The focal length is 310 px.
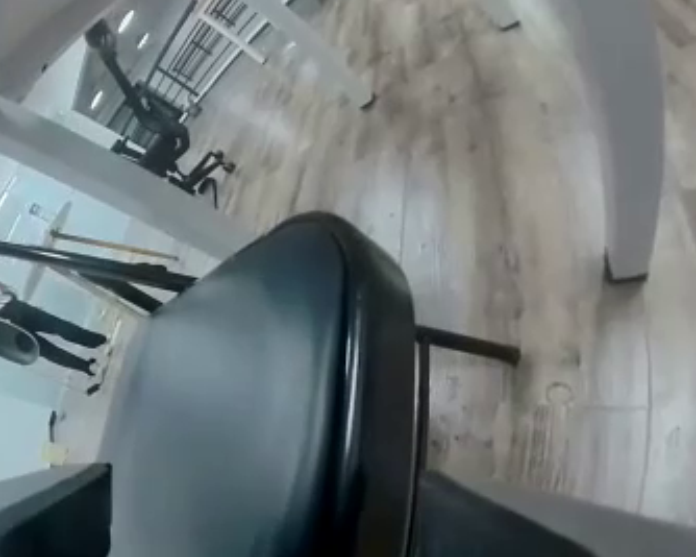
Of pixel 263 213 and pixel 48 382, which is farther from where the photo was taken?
pixel 48 382

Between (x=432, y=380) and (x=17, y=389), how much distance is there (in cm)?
559.6

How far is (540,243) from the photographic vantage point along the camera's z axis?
0.49m

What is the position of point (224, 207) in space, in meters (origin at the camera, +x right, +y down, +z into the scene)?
(-0.601, -0.367, 1.473)

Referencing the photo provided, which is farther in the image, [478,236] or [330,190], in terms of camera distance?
[330,190]

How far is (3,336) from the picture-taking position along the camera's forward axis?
1260 millimetres

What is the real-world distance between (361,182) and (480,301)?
1.535 ft

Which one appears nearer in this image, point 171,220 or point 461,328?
point 171,220

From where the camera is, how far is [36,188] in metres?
3.47

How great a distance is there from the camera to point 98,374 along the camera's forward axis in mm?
1959

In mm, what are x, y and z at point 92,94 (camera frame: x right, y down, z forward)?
(-4159, -3417, 3940)

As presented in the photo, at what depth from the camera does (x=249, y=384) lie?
0.384 feet

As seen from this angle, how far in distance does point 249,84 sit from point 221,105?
0.60 meters

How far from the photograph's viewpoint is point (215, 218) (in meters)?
0.42

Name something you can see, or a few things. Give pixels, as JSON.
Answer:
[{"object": "seat", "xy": [255, 487]}]

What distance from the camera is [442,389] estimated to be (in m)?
0.48

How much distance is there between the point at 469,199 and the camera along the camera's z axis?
0.61 m

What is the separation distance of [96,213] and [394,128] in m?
5.54
